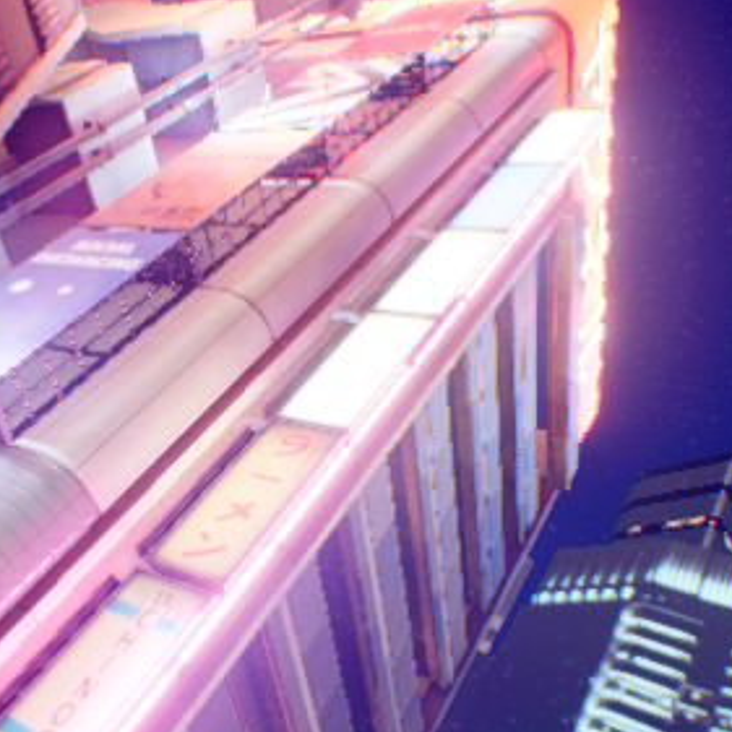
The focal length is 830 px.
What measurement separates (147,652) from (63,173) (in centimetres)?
1153

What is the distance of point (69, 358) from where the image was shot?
1221 centimetres

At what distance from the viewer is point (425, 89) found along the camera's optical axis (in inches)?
811

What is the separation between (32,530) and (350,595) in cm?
1066

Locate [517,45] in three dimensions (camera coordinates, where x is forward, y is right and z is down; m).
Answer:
(23.15, 3.44, -7.90)

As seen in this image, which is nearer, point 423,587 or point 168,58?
point 168,58

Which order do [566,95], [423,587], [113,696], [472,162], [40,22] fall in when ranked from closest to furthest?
1. [113,696]
2. [40,22]
3. [472,162]
4. [423,587]
5. [566,95]

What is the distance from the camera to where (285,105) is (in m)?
18.7

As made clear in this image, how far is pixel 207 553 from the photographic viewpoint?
35.5ft

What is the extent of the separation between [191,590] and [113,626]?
1097 millimetres

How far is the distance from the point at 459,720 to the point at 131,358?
203 feet

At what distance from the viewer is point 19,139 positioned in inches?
681

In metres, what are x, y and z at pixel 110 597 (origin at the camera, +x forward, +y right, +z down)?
(10.25, -3.33, 3.03)

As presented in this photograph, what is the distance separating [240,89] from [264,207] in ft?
20.9

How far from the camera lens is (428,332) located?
1502 centimetres

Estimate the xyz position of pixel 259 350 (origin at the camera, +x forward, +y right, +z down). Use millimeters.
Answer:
(13372, -1775, -229)

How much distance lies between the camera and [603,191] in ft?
101

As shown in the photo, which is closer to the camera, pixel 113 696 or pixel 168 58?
pixel 113 696

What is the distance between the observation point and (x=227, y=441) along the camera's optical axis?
1293cm

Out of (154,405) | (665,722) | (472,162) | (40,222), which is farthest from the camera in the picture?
(665,722)

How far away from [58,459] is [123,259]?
398 centimetres

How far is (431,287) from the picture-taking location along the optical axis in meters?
16.4

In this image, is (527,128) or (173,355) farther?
(527,128)
